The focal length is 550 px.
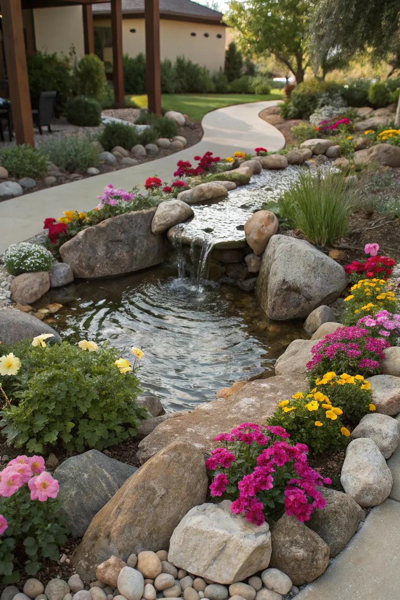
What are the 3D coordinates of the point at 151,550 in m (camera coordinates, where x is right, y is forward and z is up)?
(-0.23, 2.59, -1.19)

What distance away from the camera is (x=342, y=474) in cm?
301

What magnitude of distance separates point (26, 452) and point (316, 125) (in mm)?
13713

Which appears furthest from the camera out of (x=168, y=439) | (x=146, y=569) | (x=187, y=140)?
(x=187, y=140)

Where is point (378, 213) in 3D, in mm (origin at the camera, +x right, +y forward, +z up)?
(2433, 7570, 1184)

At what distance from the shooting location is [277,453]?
272 cm

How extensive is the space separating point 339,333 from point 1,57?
1561 centimetres

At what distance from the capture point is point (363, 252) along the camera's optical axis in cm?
667

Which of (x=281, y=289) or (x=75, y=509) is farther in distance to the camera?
(x=281, y=289)

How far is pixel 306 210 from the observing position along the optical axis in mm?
6677

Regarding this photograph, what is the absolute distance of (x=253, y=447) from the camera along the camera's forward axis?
2864 mm

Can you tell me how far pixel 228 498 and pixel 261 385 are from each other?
5.28 feet

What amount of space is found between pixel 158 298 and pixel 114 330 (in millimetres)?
988

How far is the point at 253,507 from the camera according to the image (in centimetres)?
254

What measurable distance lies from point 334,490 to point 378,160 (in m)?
8.85

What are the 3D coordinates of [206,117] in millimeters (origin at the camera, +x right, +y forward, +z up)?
(206, 17225, 5642)

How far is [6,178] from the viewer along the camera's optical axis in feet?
31.0

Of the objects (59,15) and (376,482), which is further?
(59,15)

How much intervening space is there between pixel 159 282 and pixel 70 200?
268 centimetres

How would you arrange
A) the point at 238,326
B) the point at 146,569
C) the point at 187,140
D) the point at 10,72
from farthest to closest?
1. the point at 187,140
2. the point at 10,72
3. the point at 238,326
4. the point at 146,569

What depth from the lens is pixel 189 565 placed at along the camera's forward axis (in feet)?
8.15

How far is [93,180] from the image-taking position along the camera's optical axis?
10045 mm

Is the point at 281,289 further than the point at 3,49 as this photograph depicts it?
No
